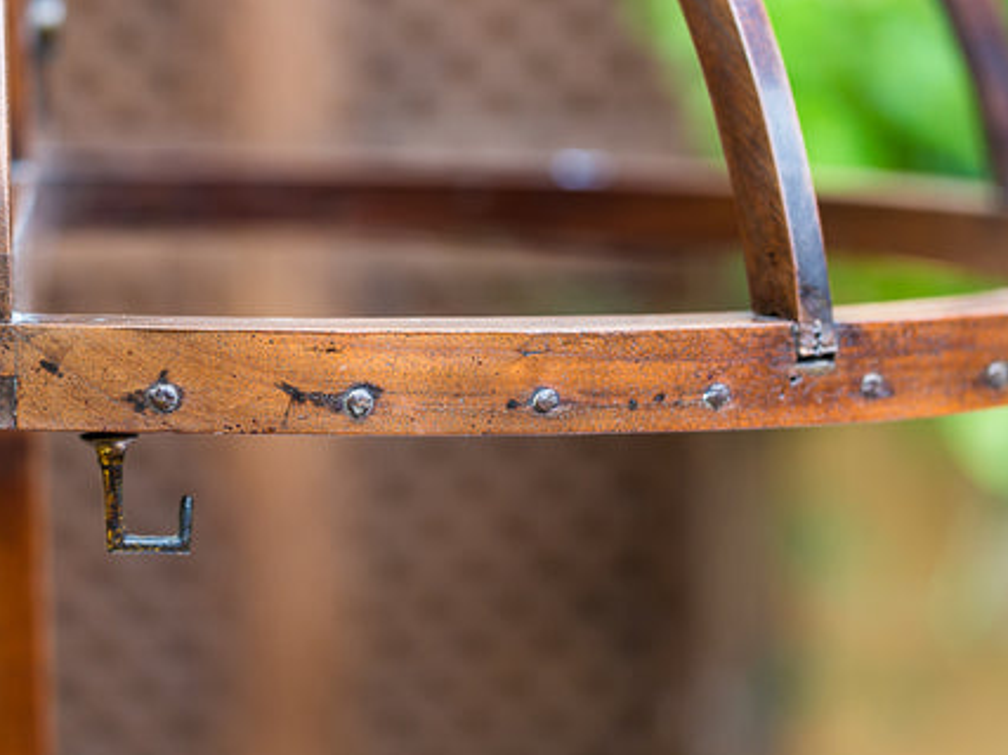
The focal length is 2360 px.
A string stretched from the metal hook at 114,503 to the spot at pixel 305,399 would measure 6.8 cm.
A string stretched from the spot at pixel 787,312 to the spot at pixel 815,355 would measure 1.5 cm.
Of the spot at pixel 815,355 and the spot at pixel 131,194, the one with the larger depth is the spot at pixel 131,194.
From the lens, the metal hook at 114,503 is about 68.0 cm away.
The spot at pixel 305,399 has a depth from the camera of 65.6 cm.
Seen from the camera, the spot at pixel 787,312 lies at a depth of 68.3 cm.
